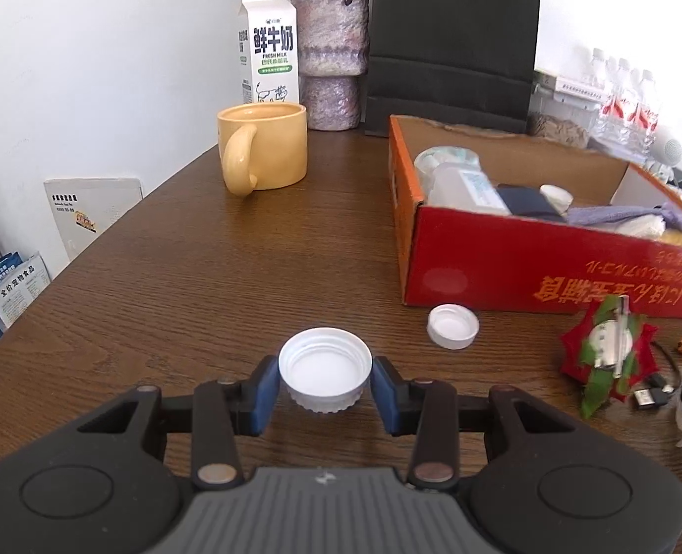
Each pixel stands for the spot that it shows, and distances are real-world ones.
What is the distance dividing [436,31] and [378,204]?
326mm

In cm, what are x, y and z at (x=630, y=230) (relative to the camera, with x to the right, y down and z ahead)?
(23.8, -3.7, 23.3)

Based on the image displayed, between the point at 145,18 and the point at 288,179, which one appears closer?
the point at 288,179

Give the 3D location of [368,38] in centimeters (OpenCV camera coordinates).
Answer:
(4.6, -37.2, 49.2)

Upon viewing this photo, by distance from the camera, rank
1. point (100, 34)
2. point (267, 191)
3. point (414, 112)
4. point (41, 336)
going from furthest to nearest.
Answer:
1. point (100, 34)
2. point (414, 112)
3. point (267, 191)
4. point (41, 336)

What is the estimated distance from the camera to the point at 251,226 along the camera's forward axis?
31.3cm

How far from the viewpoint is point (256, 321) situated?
0.220 m

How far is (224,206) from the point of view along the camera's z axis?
13.54 inches

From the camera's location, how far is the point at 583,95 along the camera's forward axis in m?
0.408

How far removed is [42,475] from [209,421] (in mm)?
41

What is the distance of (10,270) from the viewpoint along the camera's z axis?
3.327 ft

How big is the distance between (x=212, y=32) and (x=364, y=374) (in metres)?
0.728

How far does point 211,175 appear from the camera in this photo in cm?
40.6

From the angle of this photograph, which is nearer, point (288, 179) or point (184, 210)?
point (184, 210)

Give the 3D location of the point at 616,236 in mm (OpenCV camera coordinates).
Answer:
(172, -25, 183)

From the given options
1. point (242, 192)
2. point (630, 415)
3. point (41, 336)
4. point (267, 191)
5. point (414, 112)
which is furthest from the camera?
point (414, 112)

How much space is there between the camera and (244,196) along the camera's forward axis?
1.183ft

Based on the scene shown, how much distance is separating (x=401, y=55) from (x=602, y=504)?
0.576 m

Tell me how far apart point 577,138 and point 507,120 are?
127 mm

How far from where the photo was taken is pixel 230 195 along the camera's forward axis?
36.1cm

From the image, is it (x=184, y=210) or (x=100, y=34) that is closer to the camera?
(x=184, y=210)

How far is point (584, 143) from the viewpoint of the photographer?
0.482 m

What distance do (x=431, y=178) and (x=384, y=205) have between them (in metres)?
0.062
